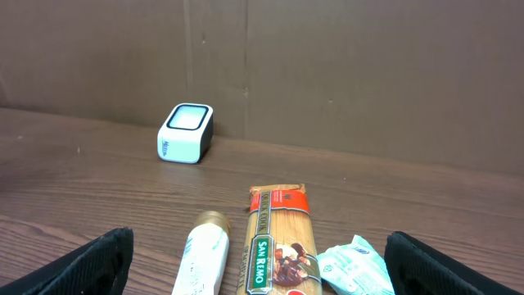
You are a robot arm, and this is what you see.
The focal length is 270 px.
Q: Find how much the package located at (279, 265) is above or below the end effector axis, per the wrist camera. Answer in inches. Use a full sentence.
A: Aligning the fingers with the package located at (279, 265), as seen in the wrist camera, takes a vertical move of 5.8 in down.
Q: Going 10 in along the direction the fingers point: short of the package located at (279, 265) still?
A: No.
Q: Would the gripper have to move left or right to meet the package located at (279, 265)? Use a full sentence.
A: With respect to the fingers, the package located at (279, 265) is located on the right.
